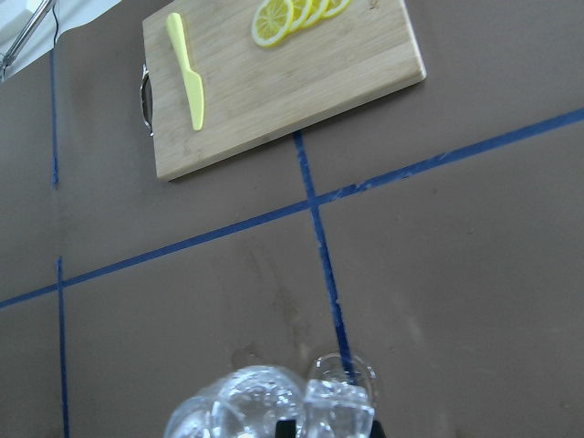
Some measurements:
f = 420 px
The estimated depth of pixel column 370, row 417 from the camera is 15.9 cm.
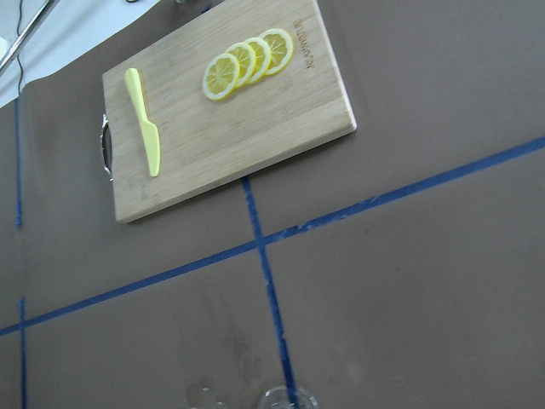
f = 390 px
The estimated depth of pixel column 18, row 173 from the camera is 61.2 cm.
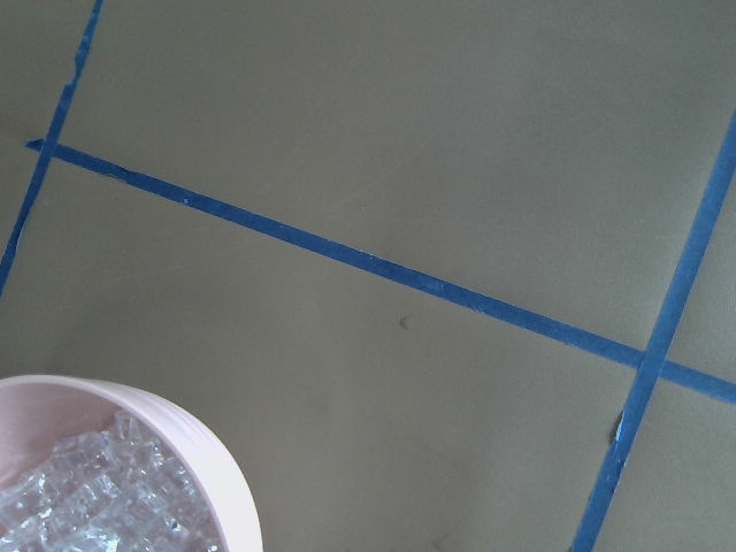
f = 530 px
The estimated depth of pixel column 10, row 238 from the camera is 36.6 cm.
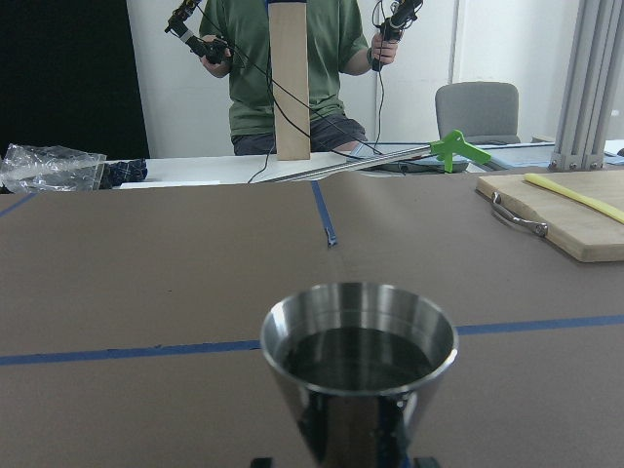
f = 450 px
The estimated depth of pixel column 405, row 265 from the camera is 40.6 cm.
